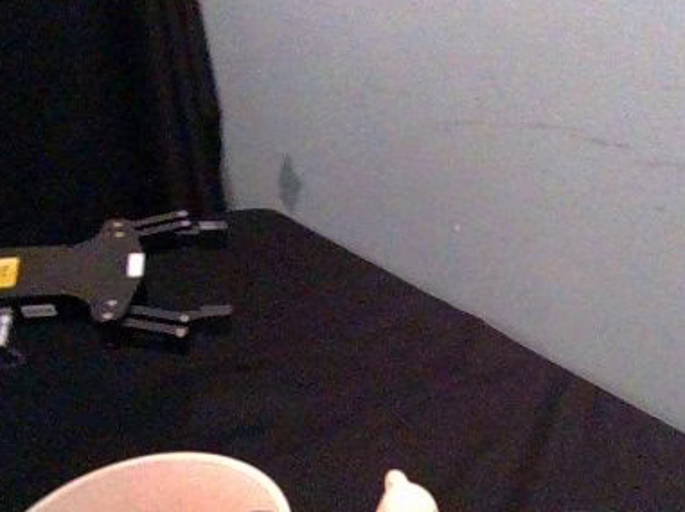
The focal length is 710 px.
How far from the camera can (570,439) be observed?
44.4cm

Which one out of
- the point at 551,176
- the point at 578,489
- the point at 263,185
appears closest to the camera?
the point at 578,489

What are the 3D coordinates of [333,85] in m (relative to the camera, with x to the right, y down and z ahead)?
(-0.008, -0.174, 0.745)

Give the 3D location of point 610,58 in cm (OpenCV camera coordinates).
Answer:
(16.6, -12.2, 43.7)

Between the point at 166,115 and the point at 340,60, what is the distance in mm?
382

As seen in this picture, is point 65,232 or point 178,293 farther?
point 65,232

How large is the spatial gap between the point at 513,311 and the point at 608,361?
101 millimetres

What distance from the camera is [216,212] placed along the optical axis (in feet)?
3.60

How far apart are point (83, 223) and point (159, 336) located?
2.255 feet

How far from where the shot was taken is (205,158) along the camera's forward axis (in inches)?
41.76

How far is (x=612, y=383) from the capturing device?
0.50m

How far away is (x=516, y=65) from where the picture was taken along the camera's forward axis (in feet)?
1.68

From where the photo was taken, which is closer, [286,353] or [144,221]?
[144,221]

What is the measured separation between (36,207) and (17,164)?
6.2cm

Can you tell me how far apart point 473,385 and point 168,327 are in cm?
23.1

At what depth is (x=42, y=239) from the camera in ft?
3.33

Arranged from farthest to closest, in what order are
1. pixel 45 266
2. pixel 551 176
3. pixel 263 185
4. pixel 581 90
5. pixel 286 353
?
1. pixel 263 185
2. pixel 286 353
3. pixel 551 176
4. pixel 581 90
5. pixel 45 266

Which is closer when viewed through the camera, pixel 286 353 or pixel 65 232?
pixel 286 353

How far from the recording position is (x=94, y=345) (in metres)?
0.63

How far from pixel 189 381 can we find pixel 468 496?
0.824 feet

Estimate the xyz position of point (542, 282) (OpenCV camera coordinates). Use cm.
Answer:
(15.6, 2.1, 54.4)

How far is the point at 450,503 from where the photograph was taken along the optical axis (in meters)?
0.40

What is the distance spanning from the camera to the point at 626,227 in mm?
458
